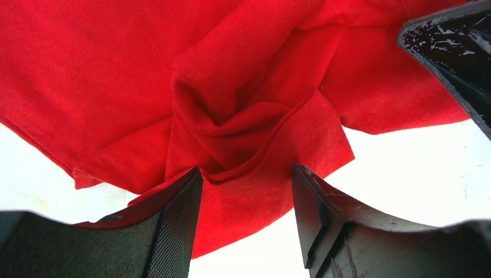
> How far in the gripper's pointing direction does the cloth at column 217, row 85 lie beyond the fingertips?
Approximately 1.9 centimeters.
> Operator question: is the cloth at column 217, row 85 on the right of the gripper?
No
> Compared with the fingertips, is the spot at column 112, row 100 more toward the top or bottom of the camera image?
Top.
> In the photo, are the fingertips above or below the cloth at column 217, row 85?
Below.
